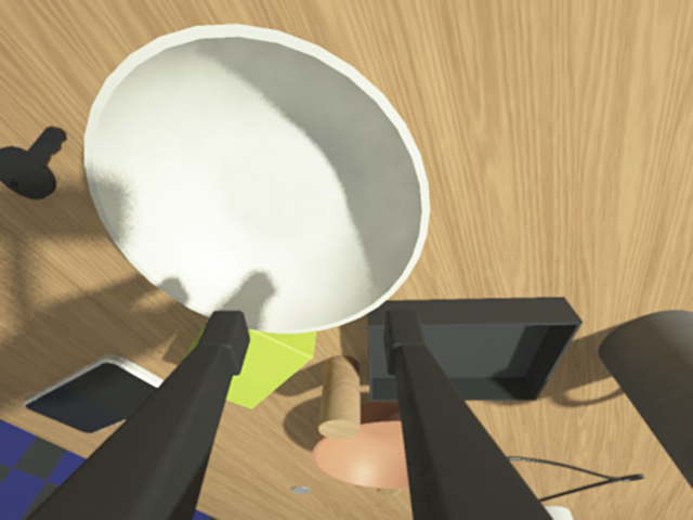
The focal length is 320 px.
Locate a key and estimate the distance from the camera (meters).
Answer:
(31,165), 0.158 meters

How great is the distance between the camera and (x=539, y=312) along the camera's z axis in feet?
0.651

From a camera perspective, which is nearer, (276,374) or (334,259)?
(334,259)

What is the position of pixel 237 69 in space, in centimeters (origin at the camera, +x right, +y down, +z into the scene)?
(-4.0, -7.1, 11.8)

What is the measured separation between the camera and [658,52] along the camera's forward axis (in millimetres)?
126

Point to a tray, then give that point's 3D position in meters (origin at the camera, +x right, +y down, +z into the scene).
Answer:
[482, 349], at (0.103, 0.067, 0.239)

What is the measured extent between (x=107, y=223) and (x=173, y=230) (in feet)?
0.096

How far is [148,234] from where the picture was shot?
0.155 metres

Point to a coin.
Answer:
(301, 490)

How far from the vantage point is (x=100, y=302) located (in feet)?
0.732

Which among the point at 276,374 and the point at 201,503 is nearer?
the point at 276,374

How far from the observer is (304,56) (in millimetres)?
102

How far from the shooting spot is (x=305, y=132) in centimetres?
14.5

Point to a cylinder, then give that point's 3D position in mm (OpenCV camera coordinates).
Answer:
[340, 399], at (-4, 98, 224)

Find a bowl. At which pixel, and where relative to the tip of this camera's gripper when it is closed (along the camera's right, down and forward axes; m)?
[257, 178], offset (-0.035, -0.063, 0.054)

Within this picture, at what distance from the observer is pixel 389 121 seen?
112mm

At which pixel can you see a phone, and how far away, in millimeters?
(95,394), 284 millimeters

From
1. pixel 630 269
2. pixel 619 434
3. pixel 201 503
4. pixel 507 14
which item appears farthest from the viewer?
pixel 201 503

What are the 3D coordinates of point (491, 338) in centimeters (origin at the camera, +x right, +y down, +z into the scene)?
(10.6, 5.7, 23.1)

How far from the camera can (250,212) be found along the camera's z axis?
0.562 feet

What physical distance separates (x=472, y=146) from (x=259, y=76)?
0.099 metres

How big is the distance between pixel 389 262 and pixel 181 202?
0.110 m

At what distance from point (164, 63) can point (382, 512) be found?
2.039 ft
